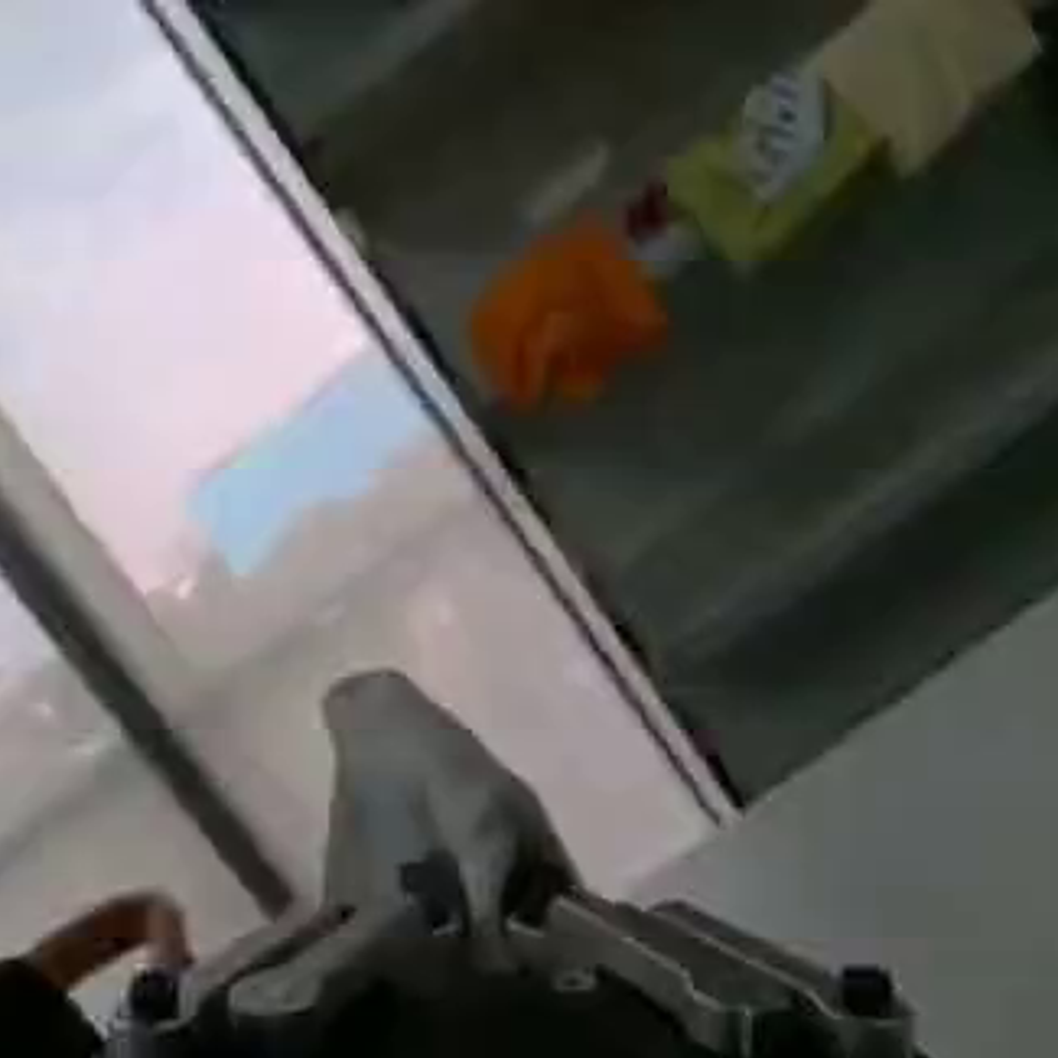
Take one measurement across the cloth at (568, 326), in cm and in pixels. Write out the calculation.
Real size: about 15.2 cm
Opposite edges: (518, 262), (608, 377)
Size in the image = sqrt((608 - 518)^2 + (377 - 262)^2) = 146 px
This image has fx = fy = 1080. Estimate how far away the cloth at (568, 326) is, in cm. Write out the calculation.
Distance = focal length * real size / size in the image = 1080 * 15.2 / 146 = 112.4 cm
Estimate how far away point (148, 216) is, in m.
1.659
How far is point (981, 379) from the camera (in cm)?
125.0
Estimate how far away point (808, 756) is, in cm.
155.7
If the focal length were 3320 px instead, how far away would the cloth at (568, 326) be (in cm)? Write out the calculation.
Distance = focal length * real size / size in the image = 3320 * 15.2 / 146 = 345.6 cm
